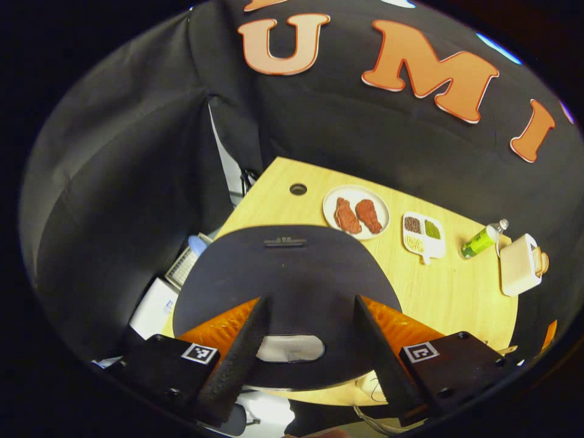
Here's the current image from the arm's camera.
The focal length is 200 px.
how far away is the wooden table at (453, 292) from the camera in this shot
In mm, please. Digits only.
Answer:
393
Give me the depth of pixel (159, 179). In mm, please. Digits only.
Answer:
644
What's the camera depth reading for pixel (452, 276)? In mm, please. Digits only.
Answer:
422
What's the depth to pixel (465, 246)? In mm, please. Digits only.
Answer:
430
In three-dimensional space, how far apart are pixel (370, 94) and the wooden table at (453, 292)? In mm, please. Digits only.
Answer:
704
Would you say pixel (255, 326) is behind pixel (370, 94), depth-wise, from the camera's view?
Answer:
Nope.
